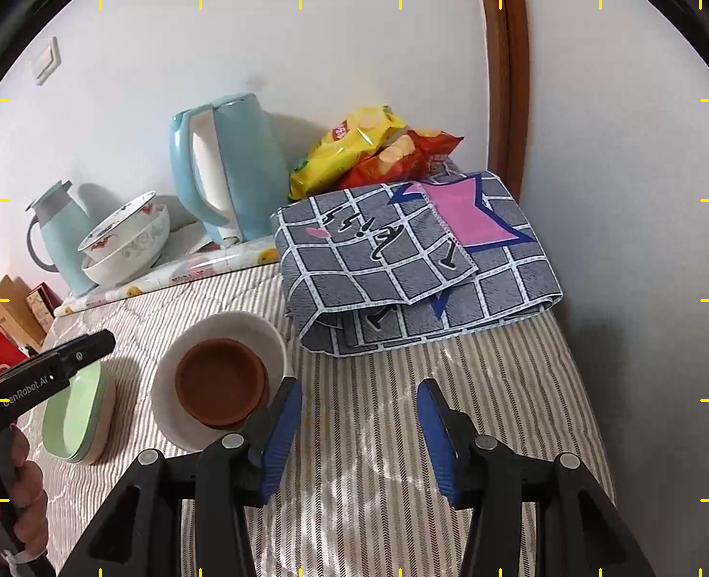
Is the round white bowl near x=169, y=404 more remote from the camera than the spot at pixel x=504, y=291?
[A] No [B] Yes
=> A
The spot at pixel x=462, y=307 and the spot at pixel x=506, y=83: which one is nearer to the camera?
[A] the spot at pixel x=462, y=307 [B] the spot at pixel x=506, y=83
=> A
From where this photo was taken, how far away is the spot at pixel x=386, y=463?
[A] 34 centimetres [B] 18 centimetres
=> B
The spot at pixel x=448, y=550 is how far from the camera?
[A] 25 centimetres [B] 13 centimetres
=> B
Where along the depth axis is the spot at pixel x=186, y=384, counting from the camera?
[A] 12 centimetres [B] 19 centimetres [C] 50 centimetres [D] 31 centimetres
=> B
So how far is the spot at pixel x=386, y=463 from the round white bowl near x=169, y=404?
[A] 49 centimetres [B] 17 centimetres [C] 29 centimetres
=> B
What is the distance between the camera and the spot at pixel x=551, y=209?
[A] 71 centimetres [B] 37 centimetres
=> B
